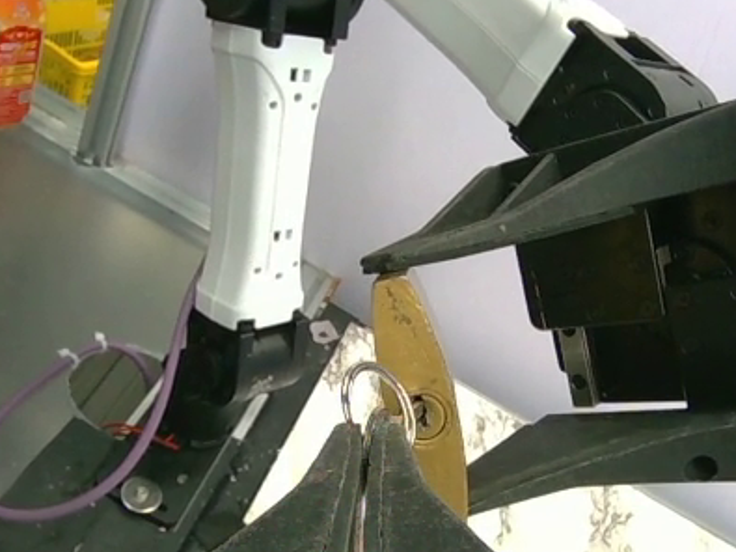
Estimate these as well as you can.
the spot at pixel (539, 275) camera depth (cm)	25.0
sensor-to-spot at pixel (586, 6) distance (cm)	33.3
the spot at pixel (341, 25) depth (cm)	47.2
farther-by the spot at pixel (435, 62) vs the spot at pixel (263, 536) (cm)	61.8
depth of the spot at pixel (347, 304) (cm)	86.4
